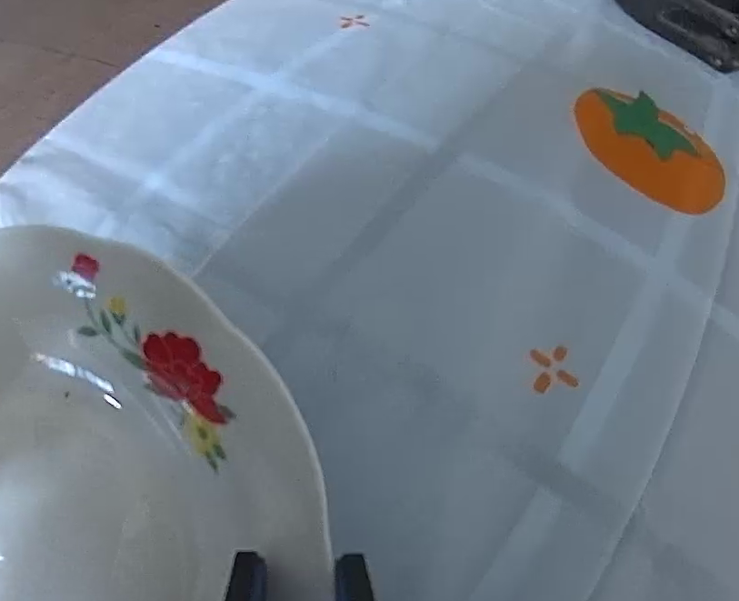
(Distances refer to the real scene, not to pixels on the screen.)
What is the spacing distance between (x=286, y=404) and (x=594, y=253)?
15.7 centimetres

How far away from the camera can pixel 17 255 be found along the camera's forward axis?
0.132 m

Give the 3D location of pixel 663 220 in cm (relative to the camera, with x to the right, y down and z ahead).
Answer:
(13.7, -4.4, 23.4)

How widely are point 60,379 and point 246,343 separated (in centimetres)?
6.8

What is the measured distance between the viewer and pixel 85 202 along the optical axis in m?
0.239

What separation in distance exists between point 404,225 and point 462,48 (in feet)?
0.489

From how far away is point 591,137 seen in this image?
0.262 metres

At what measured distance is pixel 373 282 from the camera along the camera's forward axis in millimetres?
209

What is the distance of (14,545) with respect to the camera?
0.436 ft

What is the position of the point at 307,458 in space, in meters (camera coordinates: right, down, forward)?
(-0.013, 0.034, 0.115)

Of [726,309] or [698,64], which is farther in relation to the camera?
[698,64]

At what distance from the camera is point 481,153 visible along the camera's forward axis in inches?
9.82

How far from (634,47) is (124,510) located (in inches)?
15.47

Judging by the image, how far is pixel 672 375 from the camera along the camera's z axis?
191mm

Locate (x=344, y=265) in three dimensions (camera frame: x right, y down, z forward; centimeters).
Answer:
(-0.9, -1.4, 21.3)

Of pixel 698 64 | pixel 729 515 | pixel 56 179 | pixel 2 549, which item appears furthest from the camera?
pixel 698 64

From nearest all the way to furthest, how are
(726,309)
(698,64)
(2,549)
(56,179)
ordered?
(2,549), (726,309), (56,179), (698,64)

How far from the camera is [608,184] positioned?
9.59 inches

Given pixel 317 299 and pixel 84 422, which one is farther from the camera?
pixel 317 299

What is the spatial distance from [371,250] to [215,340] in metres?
0.102

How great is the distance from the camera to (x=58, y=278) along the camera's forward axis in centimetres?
13.5

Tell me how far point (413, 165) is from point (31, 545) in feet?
0.691

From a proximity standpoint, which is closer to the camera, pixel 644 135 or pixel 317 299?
pixel 317 299
